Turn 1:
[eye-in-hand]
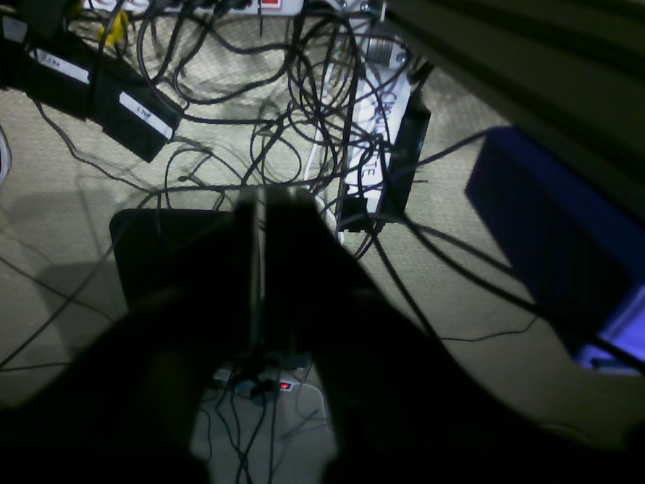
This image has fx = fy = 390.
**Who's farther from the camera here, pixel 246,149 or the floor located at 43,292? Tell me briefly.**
The floor located at 43,292 is more distant.

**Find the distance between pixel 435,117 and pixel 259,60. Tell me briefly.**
My estimate is 0.308 m.

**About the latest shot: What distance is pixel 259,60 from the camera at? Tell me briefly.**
Roughly 0.599 m.

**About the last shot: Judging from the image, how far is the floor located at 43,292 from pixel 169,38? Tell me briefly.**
Estimated: 0.673 m.

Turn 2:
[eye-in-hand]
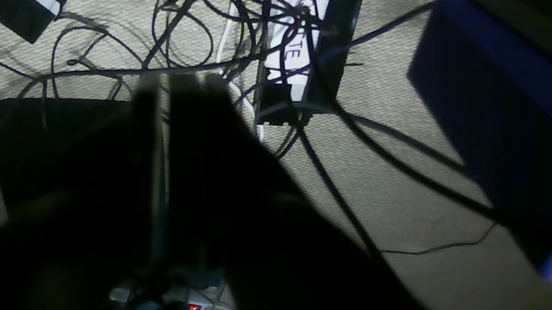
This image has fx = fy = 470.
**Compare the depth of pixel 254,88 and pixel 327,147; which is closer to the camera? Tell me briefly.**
Pixel 254,88 is closest.

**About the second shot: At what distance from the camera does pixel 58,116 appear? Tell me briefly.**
Roughly 0.726 m.

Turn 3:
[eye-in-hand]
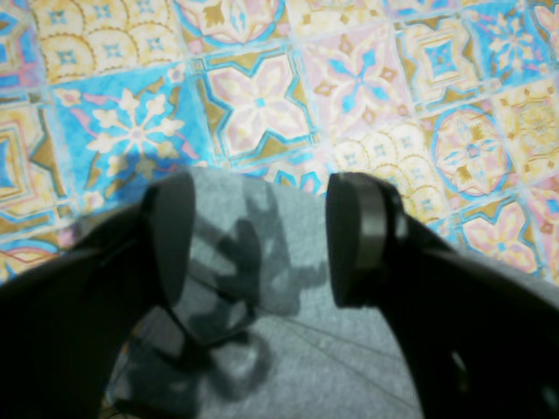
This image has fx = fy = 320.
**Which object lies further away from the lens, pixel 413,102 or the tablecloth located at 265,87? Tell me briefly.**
Pixel 413,102, by depth.

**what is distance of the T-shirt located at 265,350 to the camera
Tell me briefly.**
I'd say 0.209 m.

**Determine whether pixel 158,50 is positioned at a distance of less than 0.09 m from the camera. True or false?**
False

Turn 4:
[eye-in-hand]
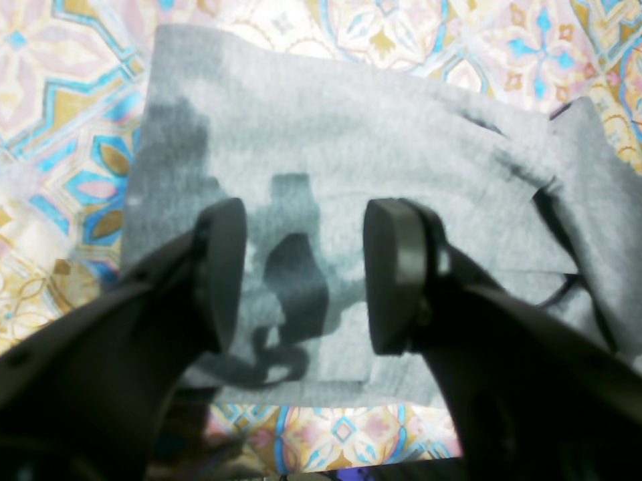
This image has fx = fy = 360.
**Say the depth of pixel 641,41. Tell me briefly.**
0.291 m or so.

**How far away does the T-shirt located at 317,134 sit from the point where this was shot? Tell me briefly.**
It's roughly 0.210 m from the lens.

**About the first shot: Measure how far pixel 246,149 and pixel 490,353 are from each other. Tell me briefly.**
It's about 0.798 m.

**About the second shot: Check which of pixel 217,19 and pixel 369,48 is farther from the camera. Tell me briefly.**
Pixel 369,48, by depth.

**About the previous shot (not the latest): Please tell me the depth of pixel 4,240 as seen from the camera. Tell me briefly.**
That's 0.178 m.

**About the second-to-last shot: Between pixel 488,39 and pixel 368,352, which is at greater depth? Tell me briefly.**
Probably pixel 488,39.

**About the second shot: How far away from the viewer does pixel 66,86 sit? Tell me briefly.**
Depth: 0.703 m.

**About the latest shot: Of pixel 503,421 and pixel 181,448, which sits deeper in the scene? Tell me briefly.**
pixel 181,448

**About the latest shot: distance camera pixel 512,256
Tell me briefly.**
0.247 m.

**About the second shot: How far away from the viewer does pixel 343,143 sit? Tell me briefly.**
0.883 m.

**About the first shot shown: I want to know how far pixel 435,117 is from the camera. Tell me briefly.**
Somewhere near 0.689 m.

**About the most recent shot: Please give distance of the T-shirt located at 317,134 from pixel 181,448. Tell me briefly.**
Just about 0.188 m.

